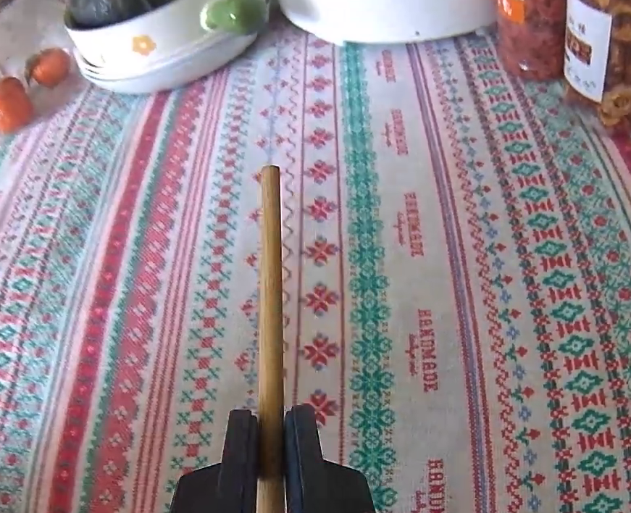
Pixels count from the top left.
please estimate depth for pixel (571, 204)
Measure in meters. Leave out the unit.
0.265
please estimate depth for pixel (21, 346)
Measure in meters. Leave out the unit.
0.285
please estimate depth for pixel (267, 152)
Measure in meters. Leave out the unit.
0.338
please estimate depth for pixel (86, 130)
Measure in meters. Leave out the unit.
0.404
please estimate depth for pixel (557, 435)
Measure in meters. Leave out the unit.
0.197
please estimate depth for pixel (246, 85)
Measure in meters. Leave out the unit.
0.388
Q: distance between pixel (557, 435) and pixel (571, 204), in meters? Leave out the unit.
0.127
